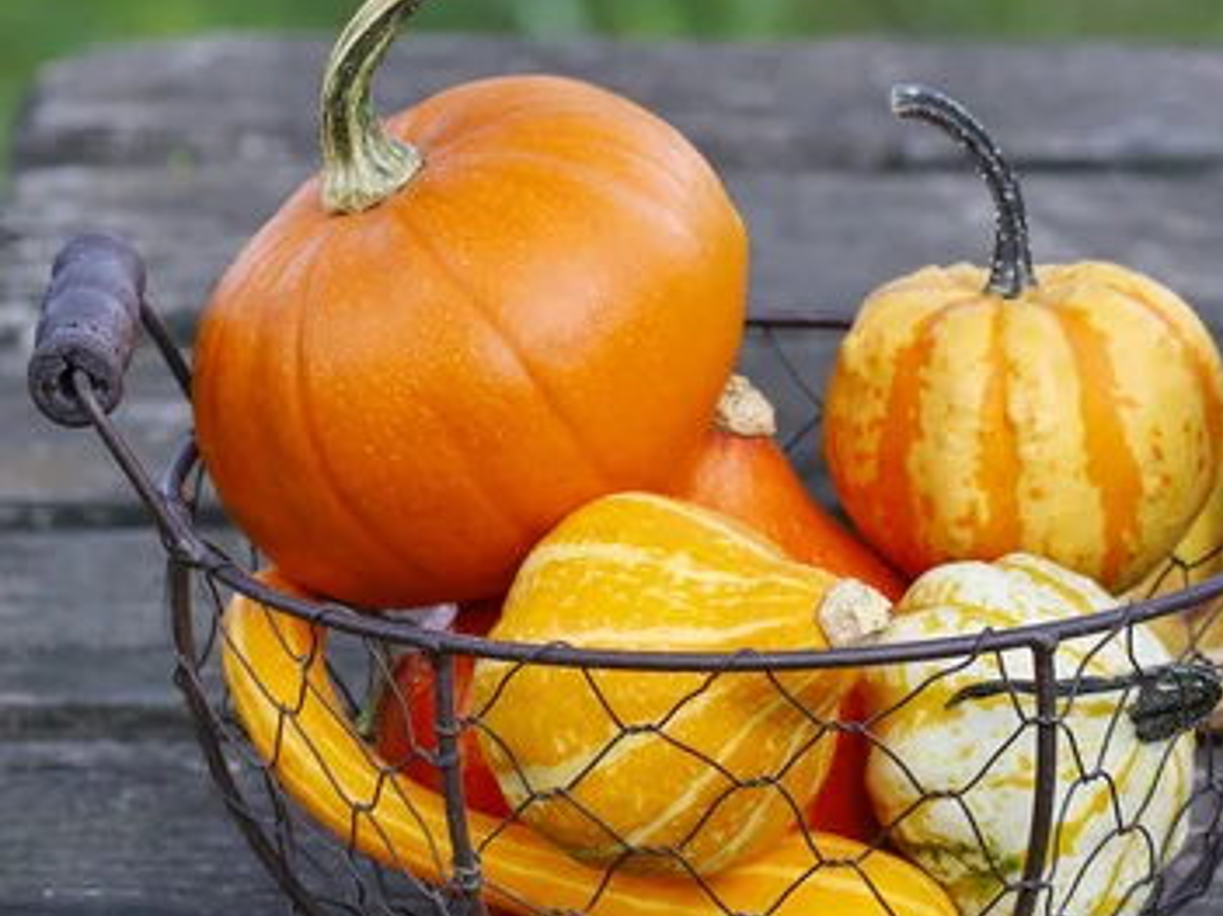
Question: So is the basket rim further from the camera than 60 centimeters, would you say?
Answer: Yes

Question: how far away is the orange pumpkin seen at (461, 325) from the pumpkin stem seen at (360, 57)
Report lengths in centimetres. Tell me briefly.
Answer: approx 6.8 centimeters

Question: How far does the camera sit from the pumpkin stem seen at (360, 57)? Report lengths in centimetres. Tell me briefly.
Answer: Estimated at 103.1 centimeters.

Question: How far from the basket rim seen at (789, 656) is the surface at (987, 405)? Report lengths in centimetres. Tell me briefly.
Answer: Estimated: 14.8 centimeters.

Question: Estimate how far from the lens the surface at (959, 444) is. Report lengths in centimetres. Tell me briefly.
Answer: Close to 107.4 centimeters.

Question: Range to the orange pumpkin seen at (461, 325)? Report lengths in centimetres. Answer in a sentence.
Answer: I'd say 102.0 centimeters.

